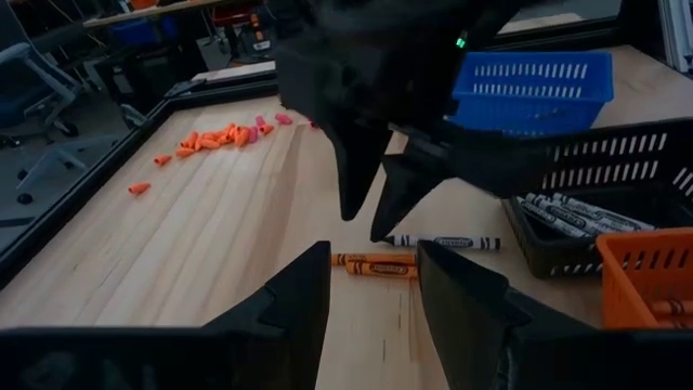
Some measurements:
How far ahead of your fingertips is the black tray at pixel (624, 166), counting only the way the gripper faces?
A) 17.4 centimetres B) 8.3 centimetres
A) 17.4 centimetres

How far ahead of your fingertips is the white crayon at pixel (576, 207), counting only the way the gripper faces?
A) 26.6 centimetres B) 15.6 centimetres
B) 15.6 centimetres

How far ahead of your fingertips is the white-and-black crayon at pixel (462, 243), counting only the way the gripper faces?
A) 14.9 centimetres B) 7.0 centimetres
A) 14.9 centimetres

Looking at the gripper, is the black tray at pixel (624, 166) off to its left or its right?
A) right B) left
A) right

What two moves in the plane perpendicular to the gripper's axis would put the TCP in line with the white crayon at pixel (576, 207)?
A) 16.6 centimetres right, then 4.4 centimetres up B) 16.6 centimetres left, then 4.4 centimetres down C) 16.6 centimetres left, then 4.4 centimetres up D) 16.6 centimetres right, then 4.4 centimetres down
D) 16.6 centimetres right, then 4.4 centimetres down

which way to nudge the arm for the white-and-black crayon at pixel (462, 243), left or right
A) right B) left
A) right

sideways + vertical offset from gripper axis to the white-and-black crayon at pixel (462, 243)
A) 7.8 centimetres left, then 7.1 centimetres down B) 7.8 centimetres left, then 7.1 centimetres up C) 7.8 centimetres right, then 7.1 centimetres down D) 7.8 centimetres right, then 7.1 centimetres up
C) 7.8 centimetres right, then 7.1 centimetres down

